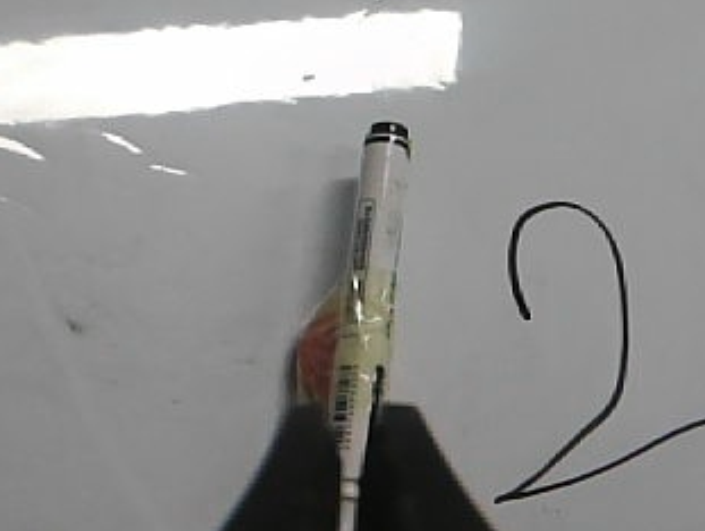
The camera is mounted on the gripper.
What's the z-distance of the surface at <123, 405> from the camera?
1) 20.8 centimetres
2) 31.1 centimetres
2
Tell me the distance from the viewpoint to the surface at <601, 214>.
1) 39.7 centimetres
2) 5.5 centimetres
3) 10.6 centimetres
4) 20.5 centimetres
1
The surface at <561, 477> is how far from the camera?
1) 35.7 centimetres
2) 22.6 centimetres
1
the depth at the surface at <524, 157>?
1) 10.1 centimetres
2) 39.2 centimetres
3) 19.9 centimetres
2
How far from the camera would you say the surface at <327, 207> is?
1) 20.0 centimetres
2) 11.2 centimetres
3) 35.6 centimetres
3
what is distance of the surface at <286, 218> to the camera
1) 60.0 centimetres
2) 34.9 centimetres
2
